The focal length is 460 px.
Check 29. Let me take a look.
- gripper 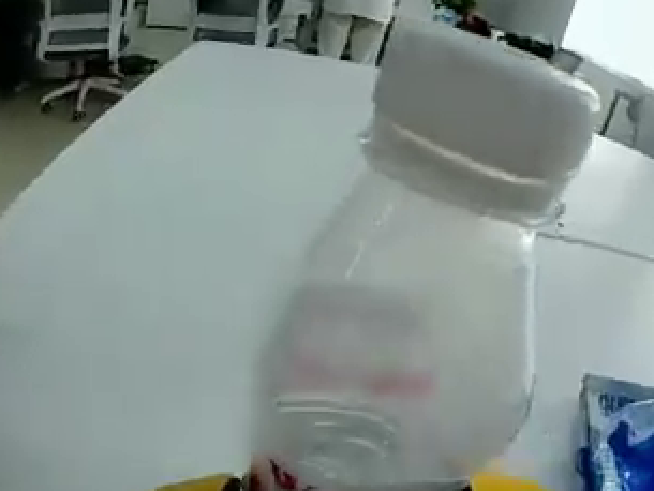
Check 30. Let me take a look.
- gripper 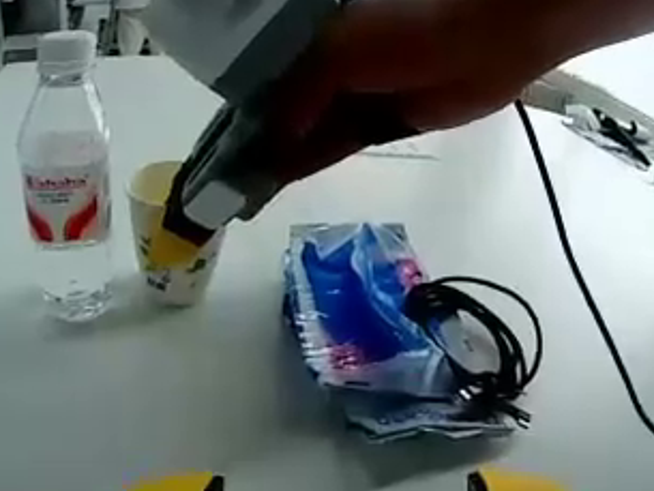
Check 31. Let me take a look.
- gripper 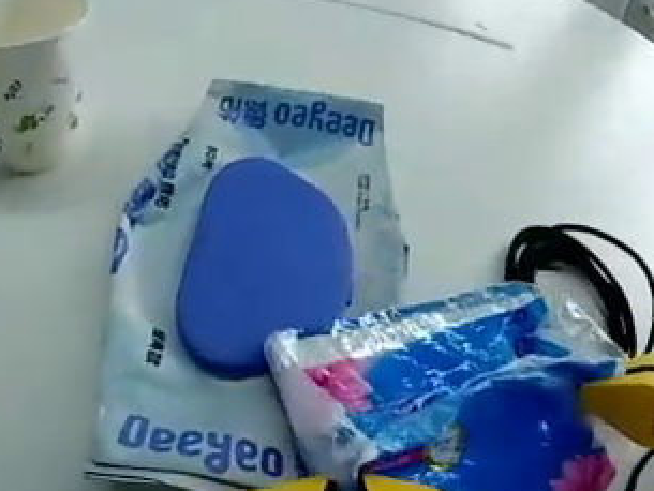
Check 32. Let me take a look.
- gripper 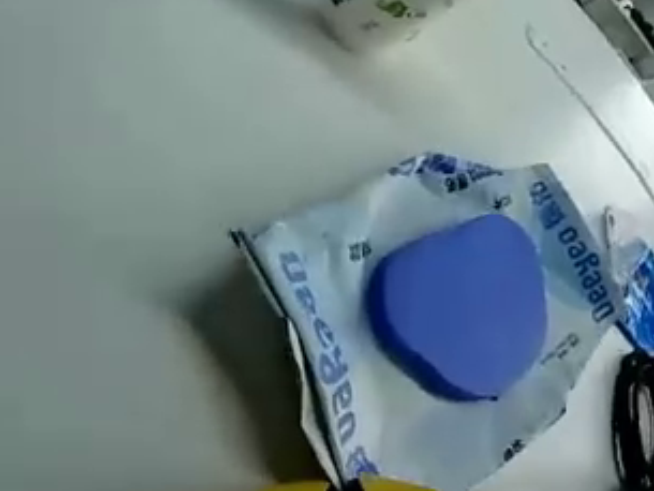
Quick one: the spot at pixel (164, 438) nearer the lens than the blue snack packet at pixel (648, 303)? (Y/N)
Y
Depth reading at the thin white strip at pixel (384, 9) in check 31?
0.430m
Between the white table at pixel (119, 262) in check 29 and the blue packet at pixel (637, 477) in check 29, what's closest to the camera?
The blue packet
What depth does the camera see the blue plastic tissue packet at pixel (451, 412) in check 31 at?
0.128m
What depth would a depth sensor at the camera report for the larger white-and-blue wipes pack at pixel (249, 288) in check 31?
0.186m
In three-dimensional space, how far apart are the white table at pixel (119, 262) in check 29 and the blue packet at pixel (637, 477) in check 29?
0.325m
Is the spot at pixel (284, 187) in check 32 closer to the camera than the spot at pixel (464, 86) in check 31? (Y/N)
Y
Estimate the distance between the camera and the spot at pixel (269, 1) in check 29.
2.442m
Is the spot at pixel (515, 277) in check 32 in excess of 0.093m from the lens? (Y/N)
Y
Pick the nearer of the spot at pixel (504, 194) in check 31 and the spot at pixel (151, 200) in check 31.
The spot at pixel (151, 200) in check 31
